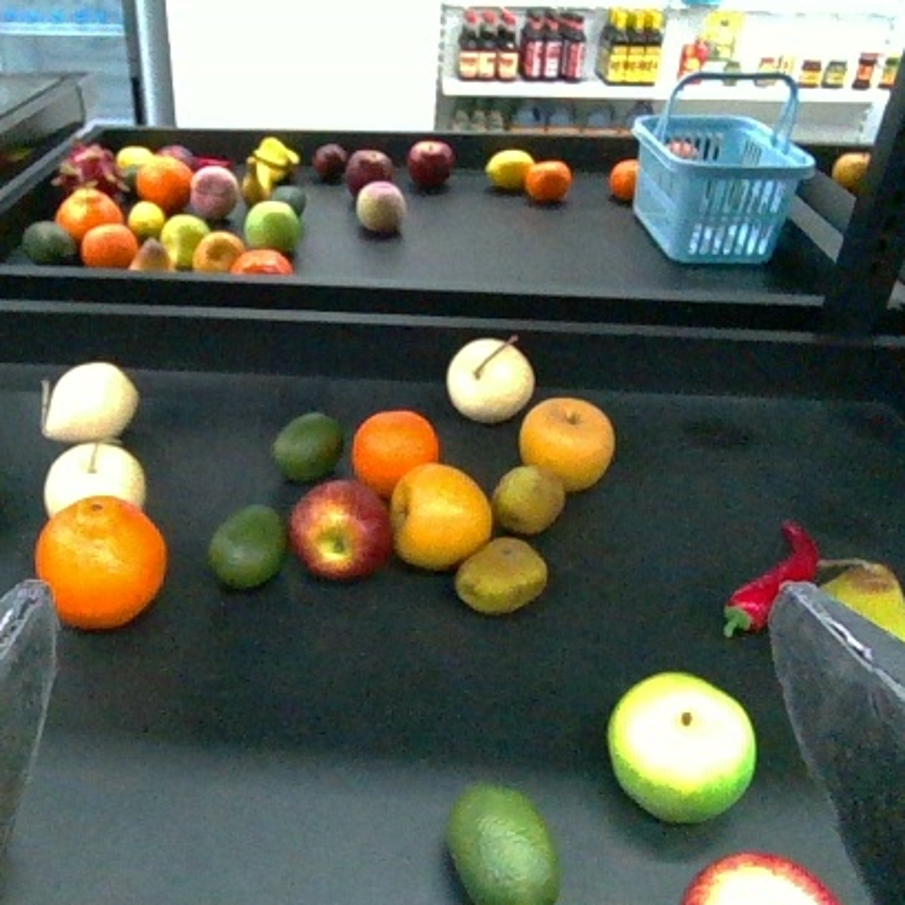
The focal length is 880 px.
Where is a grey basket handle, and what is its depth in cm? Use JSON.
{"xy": [784, 129], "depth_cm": 142.3}
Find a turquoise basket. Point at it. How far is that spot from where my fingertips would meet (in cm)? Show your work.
Where the fingertips would meet: pixel (403, 615), depth ≈ 10.0 cm
Turquoise basket: pixel (711, 206), depth ≈ 130.2 cm
Forward = object depth - fingertip depth = 130.2 - 10.0 = 120.2 cm
Right of the fingertips ≈ 55.3 cm
Down from the fingertips ≈ -33.6 cm
Distance = √(forward² + right² + down²) = √(120.2² + 55.3² + (-33.6)²) = 136.5 cm
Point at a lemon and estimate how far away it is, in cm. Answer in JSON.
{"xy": [507, 169], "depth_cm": 167.0}
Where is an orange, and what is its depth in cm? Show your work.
Location: (439, 507)
Edge pixels: (441, 463), (441, 569)
Span in pixels = 569 - 463 = 106 px
Real span ≈ 8.8 cm
Distance from the camera = focal length × real span / span in pixels = 880 × 8.8 / 106 = 73.1 cm
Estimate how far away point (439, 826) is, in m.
0.54
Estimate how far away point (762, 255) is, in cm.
134.0
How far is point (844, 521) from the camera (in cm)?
79.4
